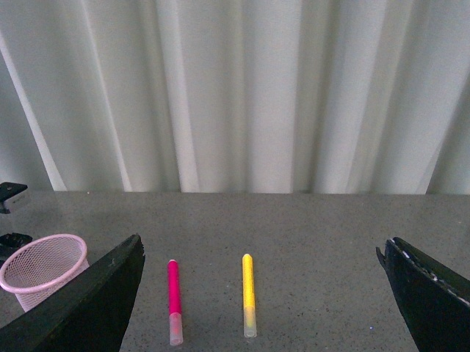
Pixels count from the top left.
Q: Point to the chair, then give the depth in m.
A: I can't find the chair in this picture.
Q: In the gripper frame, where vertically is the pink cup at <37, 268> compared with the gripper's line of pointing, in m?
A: Down by 0.211 metres.
